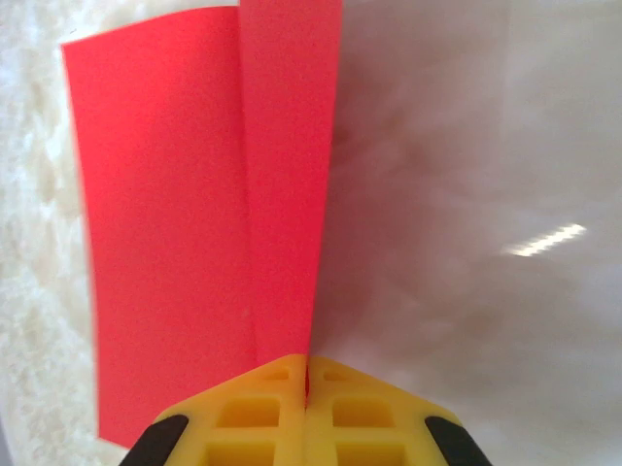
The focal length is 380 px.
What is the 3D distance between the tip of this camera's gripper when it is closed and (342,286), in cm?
3.9

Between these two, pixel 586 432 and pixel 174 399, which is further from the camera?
pixel 174 399

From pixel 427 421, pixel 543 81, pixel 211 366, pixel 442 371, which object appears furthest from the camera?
pixel 211 366

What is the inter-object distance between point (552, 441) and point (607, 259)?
4.7 cm

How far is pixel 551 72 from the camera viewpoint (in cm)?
8.4

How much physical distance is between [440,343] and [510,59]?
0.246ft

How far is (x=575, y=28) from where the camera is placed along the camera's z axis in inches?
3.17

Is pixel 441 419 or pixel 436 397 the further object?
pixel 436 397

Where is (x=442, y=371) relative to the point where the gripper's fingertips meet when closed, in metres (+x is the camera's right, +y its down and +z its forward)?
(0.039, 0.004, 0.015)

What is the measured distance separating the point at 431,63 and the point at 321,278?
0.073 m

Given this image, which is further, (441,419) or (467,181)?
(467,181)

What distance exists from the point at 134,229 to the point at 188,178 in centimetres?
4.9

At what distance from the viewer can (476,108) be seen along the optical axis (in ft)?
0.310

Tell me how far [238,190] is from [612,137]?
0.113 meters

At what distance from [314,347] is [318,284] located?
0.023 m

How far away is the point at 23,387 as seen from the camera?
0.374 metres

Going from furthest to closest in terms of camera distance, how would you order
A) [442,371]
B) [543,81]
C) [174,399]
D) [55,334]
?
1. [55,334]
2. [174,399]
3. [442,371]
4. [543,81]

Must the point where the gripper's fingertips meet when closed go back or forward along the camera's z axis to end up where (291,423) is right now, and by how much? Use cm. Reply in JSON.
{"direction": "back", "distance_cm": 3.2}

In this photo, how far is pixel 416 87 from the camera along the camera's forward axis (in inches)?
4.05

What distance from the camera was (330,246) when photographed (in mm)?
127

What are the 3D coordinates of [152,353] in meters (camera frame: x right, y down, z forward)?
(-0.077, 0.060, 0.193)

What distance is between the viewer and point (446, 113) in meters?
0.099

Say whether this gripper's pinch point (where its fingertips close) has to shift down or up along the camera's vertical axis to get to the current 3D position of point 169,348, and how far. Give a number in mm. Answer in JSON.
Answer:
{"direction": "down", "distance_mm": 20}

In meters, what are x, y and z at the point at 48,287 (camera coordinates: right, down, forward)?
(-0.202, 0.041, 0.297)

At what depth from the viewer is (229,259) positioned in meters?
0.154

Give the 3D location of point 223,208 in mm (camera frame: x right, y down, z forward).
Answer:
(-33, -11, 153)

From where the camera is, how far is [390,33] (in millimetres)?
105
